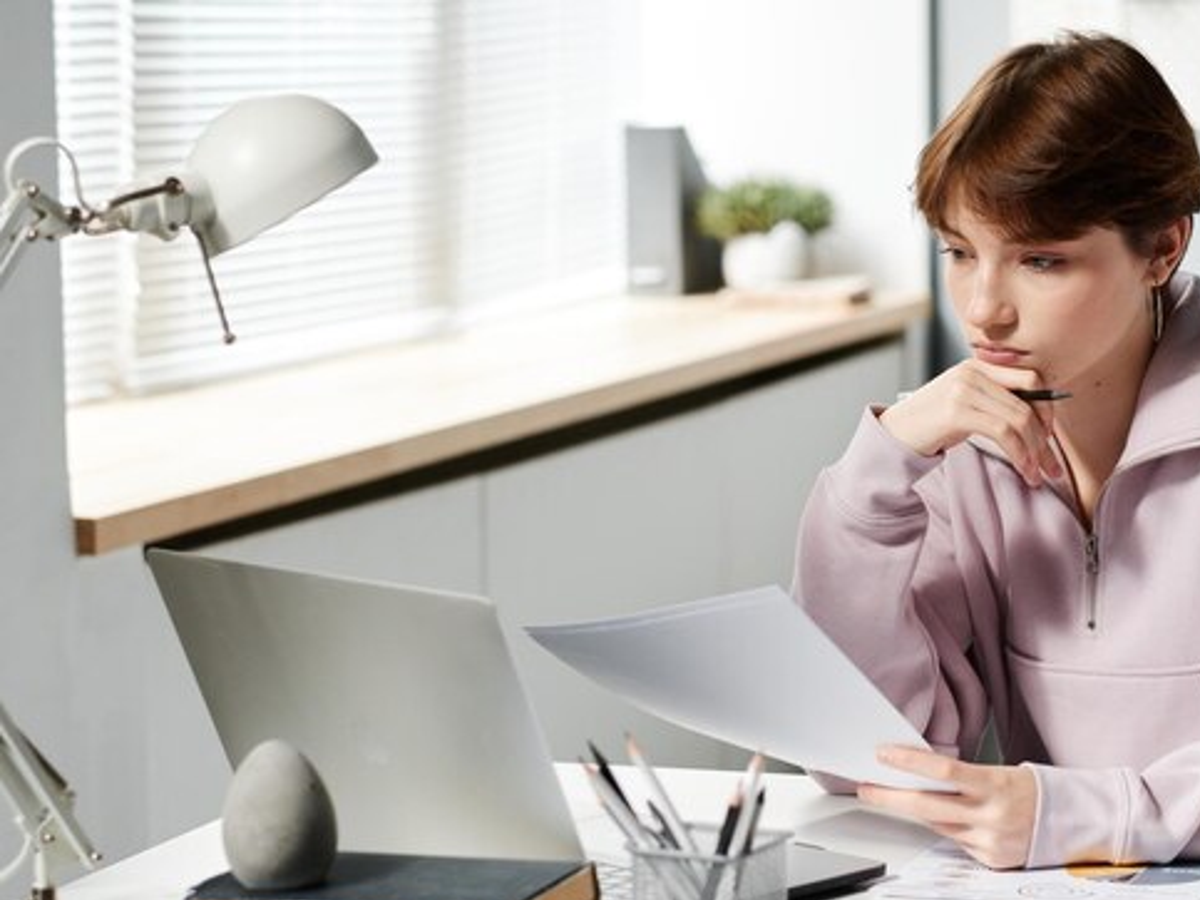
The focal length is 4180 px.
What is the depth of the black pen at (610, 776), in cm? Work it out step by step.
Edge pixels: (591, 740), (628, 810)
True size across the view ≈ 5.1 cm
Size in the image = √((628 - 591)² + (810 - 740)²) = 79 px
Distance = focal length · true size / size in the image = 4180 · 5.1 / 79 = 269.8 cm
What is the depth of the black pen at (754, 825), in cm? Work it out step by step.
Edge pixels: (764, 789), (744, 855)
True size across the view ≈ 4.2 cm
Size in the image = √((764 - 744)² + (855 - 789)²) = 69 px
Distance = focal length · true size / size in the image = 4180 · 4.2 / 69 = 254.4 cm
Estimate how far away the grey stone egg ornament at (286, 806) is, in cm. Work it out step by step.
Edge pixels: (277, 738), (277, 891)
True size across the view ≈ 9.5 cm
Size in the image = 891 - 738 = 153 px
Distance = focal length · true size / size in the image = 4180 · 9.5 / 153 = 259.5 cm
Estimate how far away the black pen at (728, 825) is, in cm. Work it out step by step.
Edge pixels: (738, 793), (719, 856)
True size across the view ≈ 4.1 cm
Size in the image = √((738 - 719)² + (856 - 793)²) = 66 px
Distance = focal length · true size / size in the image = 4180 · 4.1 / 66 = 259.7 cm
